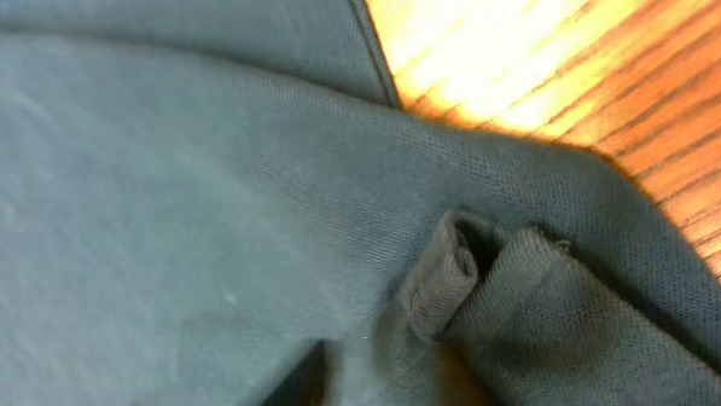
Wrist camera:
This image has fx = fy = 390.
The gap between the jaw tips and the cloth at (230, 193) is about 8.6 centimeters.
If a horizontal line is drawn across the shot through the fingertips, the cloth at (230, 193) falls above it.
